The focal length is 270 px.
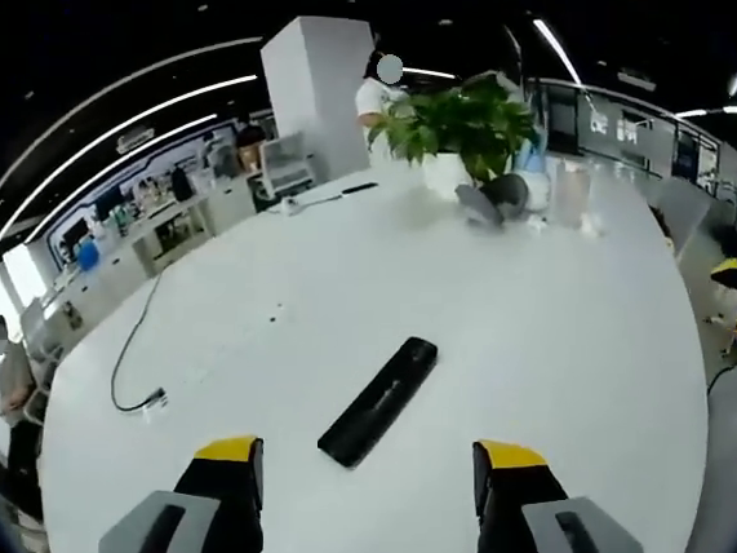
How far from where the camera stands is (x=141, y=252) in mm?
2020

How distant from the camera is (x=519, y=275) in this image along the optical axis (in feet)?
1.171

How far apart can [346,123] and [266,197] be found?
4.225 ft

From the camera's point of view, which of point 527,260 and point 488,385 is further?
point 527,260

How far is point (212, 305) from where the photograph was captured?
0.447m

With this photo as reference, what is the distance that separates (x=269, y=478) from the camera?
18.2 cm

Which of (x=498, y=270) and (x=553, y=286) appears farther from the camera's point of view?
(x=498, y=270)

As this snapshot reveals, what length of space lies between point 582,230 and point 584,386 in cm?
40.0

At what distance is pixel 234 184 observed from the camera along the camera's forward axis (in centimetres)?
224.0

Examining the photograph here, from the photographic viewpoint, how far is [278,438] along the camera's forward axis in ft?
0.716

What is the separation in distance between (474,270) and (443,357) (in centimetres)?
17.0

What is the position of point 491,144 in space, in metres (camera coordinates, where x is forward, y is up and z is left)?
(0.479, 0.282, -0.250)

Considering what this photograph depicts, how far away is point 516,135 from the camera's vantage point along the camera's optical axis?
0.451 metres

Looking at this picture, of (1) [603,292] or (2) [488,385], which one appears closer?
(2) [488,385]

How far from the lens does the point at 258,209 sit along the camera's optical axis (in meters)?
2.480

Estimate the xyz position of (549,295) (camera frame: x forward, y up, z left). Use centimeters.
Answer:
(31.2, -1.9, -24.5)

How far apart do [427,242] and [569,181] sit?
1.124ft

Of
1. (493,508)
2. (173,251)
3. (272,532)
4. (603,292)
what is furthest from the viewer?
(173,251)

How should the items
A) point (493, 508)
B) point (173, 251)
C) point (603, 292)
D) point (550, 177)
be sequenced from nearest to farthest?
point (493, 508)
point (603, 292)
point (550, 177)
point (173, 251)

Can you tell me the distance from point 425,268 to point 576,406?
28.8cm

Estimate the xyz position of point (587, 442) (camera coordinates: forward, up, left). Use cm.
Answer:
(14.7, -13.9, -19.5)

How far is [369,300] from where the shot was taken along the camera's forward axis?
37.2cm
